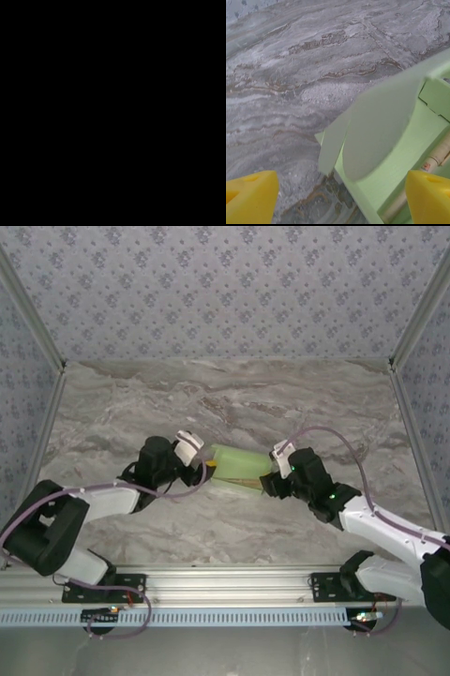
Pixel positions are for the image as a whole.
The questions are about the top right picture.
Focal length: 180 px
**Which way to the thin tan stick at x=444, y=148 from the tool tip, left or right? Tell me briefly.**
Right, judging by the image.

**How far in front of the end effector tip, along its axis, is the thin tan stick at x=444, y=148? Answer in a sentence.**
The thin tan stick at x=444, y=148 is 8.9 centimetres ahead.

